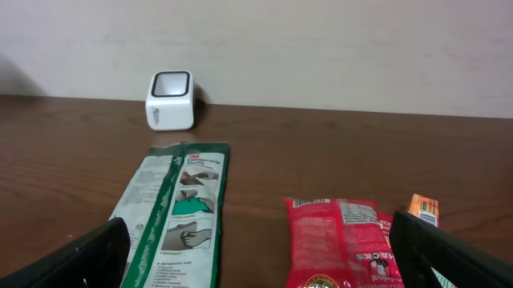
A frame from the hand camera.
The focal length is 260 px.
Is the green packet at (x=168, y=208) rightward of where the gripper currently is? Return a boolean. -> false
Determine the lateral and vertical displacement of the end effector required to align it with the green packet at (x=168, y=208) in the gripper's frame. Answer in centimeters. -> In gripper coordinates, pointing the fingers straight at the green packet at (x=168, y=208) calls for a shift of 10.5 centimeters to the left and 13.2 centimeters down.
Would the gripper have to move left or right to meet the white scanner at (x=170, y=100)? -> Relative to the end effector, the white scanner at (x=170, y=100) falls on the left.
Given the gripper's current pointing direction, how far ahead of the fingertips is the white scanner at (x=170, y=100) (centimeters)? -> The fingertips would come level with the white scanner at (x=170, y=100) after a forward move of 39.0 centimeters.
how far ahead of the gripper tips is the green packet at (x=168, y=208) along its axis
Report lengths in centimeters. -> Along the gripper's pointing direction, the green packet at (x=168, y=208) lies ahead of the fingertips by 18.1 centimeters.
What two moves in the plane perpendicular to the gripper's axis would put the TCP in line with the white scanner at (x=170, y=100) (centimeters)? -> The sideways and vertical offset from the gripper's axis to the white scanner at (x=170, y=100) is 15.5 centimeters to the left and 5.5 centimeters down.
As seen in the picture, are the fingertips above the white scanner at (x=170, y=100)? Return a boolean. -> False.
